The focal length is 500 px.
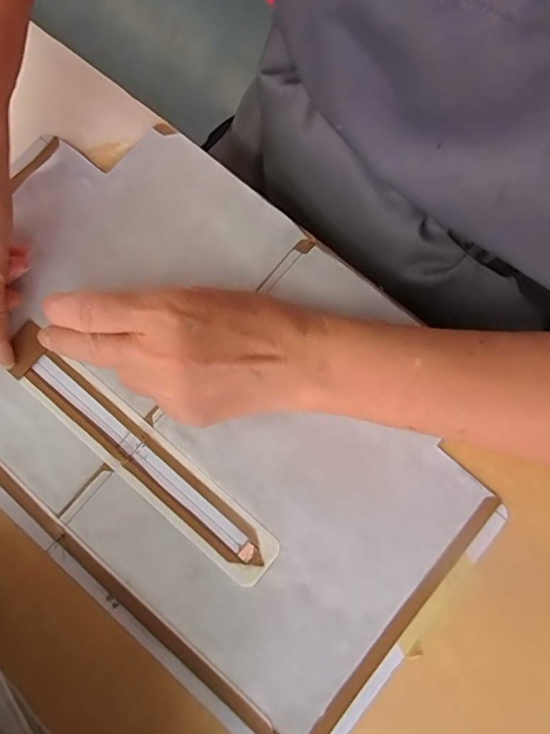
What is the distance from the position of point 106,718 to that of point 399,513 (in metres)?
0.20

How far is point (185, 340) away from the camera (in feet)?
0.79

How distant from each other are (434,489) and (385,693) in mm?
112

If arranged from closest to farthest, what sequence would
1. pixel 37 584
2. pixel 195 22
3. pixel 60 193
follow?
pixel 37 584, pixel 60 193, pixel 195 22

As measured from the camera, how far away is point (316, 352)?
0.26 meters

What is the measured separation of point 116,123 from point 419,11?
0.687 ft

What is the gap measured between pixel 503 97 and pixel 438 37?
0.03 meters

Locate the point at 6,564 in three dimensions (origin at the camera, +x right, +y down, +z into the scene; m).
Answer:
(-0.155, 0.113, 0.276)

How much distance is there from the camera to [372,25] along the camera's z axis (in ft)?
0.67

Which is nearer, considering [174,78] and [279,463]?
[279,463]

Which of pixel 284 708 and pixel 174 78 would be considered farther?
pixel 174 78

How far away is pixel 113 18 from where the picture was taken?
3.359 ft

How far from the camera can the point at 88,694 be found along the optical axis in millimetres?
267

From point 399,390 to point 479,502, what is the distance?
10.1 centimetres

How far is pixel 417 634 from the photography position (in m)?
0.30

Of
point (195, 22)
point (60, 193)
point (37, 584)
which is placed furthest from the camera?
point (195, 22)

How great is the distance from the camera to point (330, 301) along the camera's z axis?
31.7cm

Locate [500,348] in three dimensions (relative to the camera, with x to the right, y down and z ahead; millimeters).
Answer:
(109, -10, 264)

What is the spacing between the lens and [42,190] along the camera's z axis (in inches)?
11.94

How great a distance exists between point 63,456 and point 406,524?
0.20m

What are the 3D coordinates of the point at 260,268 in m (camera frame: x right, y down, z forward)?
(-0.011, -0.062, 0.313)

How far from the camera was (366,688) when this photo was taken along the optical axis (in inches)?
11.39

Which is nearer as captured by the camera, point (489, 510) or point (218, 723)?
point (218, 723)
